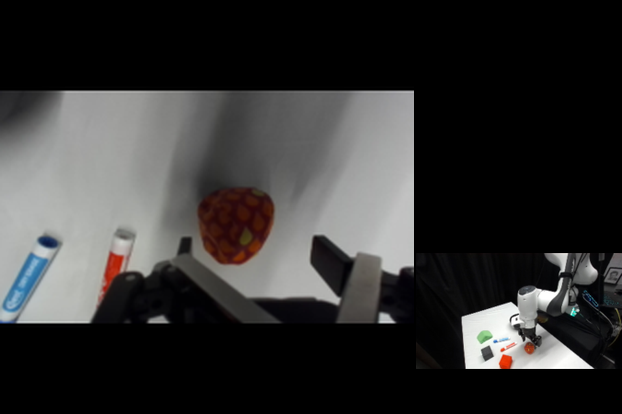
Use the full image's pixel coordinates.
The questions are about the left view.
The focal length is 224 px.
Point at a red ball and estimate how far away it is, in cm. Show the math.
Pixel: (237, 224)
Endpoints: (236, 187), (236, 263)
Size in pixels = 263 − 187 = 76 px
Physical size ≈ 5.6 cm
Depth = focal length × physical size / size in pixels = 224 × 5.6 / 76 = 16.5 cm
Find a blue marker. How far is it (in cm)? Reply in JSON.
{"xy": [30, 278], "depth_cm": 19.9}
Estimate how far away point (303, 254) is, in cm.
22.8
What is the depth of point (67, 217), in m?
0.201
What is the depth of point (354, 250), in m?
0.231
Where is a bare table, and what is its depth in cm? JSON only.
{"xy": [111, 148], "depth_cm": 18.8}
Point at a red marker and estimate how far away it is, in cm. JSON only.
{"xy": [117, 259], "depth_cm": 20.0}
